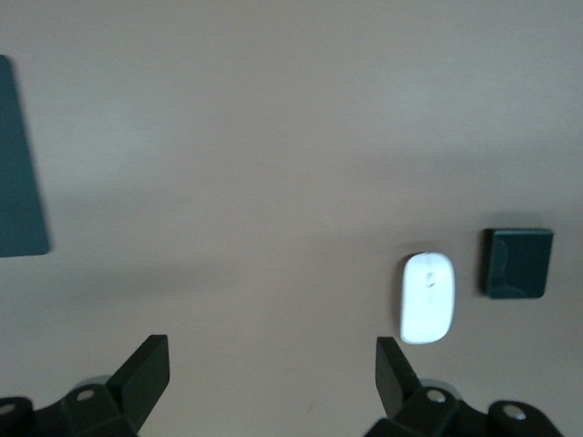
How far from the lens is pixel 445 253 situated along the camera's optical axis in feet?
1.359

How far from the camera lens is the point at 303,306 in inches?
16.47

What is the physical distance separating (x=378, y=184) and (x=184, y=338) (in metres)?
0.289

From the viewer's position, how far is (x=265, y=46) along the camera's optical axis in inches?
14.14

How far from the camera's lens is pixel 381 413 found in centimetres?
45.4

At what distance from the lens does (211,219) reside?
392mm

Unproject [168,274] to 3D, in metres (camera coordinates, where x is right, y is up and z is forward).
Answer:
(-0.143, -0.060, 0.402)

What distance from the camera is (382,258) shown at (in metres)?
0.412

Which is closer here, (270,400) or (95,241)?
(95,241)

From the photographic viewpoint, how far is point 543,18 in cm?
36.7

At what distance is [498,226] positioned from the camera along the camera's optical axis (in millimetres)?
411

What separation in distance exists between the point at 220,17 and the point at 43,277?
13.52 inches

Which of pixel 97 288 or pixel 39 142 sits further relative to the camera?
pixel 97 288

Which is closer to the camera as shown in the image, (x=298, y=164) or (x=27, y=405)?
(x=27, y=405)

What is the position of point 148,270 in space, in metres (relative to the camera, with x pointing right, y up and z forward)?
(-0.166, -0.055, 0.400)

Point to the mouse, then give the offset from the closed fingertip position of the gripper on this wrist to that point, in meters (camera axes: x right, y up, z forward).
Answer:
(427, 297), offset (0.163, -0.024, 0.239)

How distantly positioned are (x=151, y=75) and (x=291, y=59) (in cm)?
14.5

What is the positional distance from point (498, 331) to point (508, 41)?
0.337 m
